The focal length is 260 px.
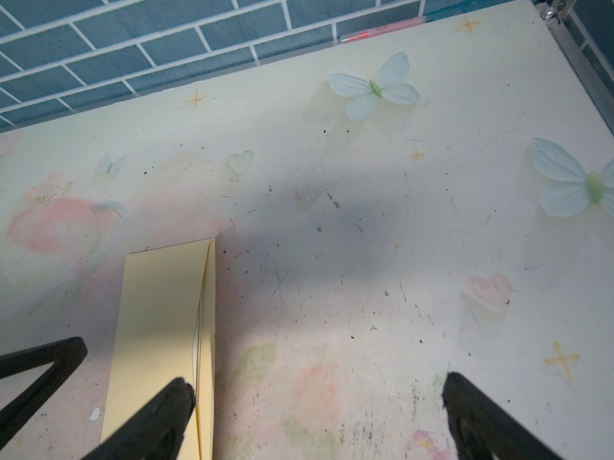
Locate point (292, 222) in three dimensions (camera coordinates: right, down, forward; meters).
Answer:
(-0.015, -0.007, 0.288)

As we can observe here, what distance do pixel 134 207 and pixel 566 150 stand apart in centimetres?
49.3

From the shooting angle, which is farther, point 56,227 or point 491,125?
point 56,227

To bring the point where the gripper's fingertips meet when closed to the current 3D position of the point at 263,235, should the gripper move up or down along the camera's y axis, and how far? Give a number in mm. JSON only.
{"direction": "up", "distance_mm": 48}

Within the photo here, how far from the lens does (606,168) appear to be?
24.5cm

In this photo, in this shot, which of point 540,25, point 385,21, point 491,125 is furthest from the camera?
point 385,21

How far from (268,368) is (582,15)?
572mm

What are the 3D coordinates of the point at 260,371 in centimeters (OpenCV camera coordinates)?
(-4.3, 12.4, 23.9)

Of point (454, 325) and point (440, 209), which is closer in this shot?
point (454, 325)

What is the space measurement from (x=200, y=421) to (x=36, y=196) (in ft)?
1.270

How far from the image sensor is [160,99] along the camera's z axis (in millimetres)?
406

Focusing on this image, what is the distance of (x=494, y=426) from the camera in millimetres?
66

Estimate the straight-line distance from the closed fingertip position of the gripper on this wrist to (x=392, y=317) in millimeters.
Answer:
163

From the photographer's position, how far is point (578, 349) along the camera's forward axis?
199 millimetres

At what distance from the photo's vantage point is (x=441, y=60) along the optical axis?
330 mm

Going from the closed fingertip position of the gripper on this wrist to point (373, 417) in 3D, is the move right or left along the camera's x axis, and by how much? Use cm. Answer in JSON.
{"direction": "right", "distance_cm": 5.4}

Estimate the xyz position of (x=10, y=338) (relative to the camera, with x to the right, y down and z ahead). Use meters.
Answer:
(-0.346, 0.118, 0.306)

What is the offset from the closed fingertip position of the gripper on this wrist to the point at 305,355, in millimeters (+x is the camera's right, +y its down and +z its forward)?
(-2, 55, 144)

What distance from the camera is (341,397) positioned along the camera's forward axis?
21.9 centimetres

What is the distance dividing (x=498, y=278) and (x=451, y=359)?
8.1cm

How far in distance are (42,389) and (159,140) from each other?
31.0cm

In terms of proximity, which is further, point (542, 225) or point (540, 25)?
point (540, 25)

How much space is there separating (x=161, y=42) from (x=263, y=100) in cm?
17.6

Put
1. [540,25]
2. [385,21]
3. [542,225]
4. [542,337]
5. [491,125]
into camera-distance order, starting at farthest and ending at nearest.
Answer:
[385,21]
[540,25]
[491,125]
[542,225]
[542,337]

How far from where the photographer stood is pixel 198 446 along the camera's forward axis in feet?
0.738

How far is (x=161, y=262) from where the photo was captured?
0.302 metres

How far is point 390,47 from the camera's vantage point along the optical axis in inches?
13.95
